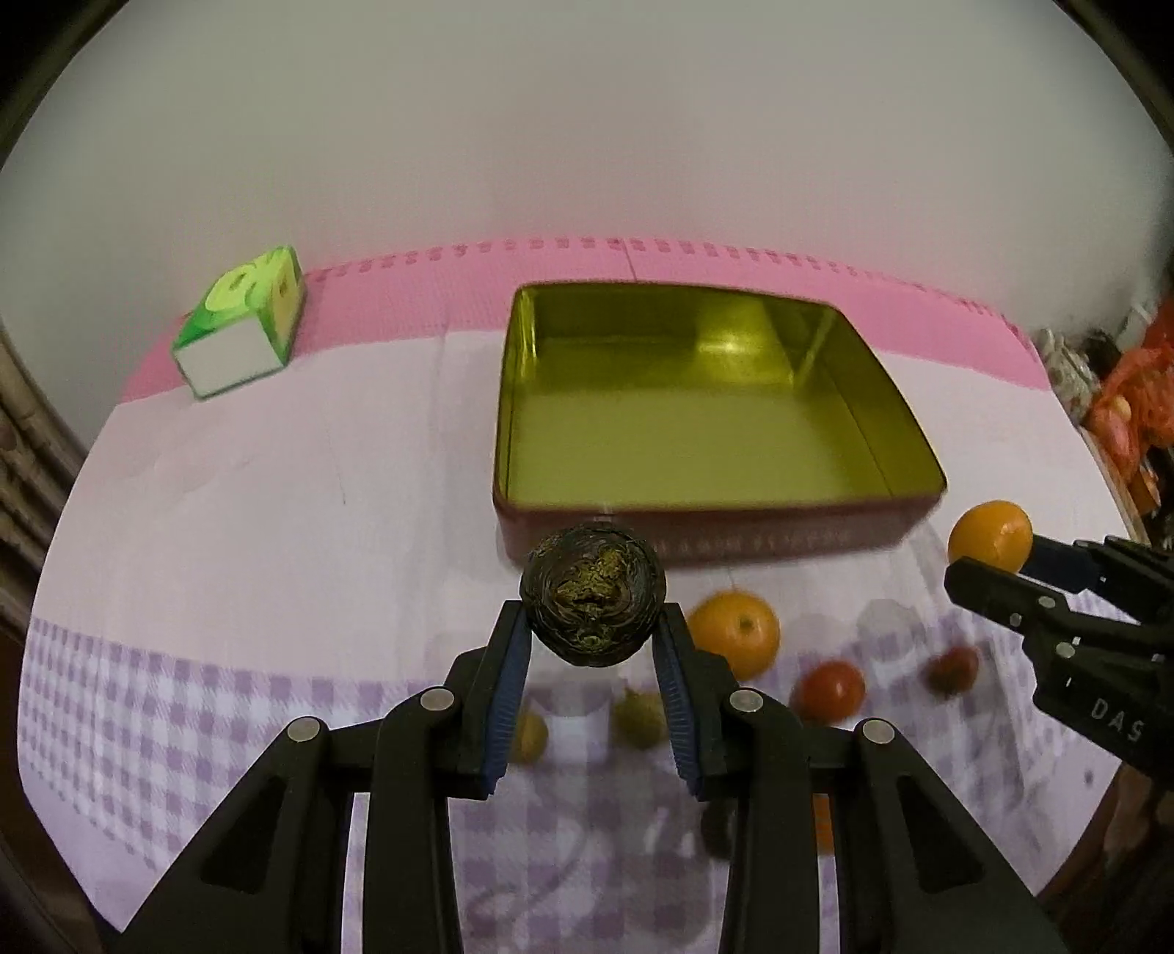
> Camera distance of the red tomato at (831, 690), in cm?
15.7 cm
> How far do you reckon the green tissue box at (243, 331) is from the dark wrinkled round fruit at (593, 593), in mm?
335 mm
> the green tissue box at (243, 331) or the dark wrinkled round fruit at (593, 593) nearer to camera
the dark wrinkled round fruit
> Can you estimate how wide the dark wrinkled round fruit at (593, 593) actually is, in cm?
3.7 cm
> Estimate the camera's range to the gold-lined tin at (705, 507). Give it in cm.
17.4 cm
